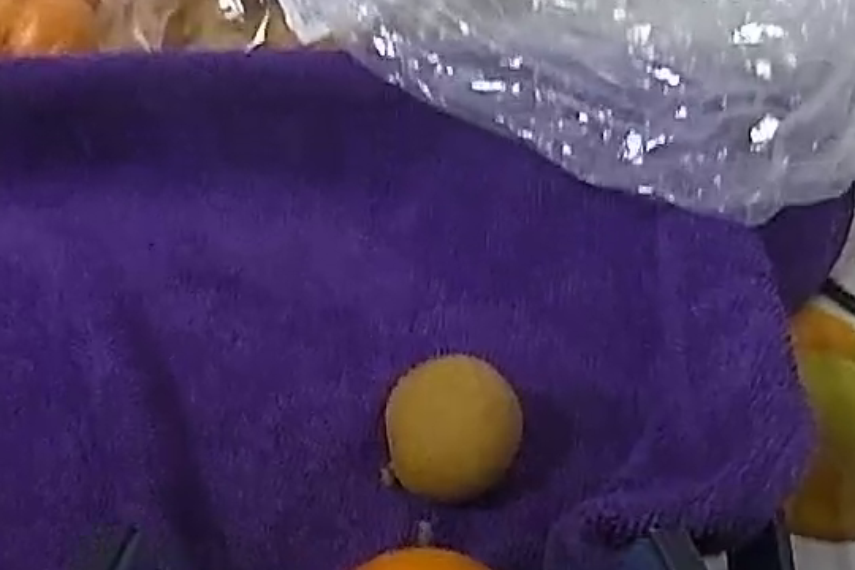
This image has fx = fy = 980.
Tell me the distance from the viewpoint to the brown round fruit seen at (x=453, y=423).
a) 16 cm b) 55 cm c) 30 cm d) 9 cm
a) 16 cm
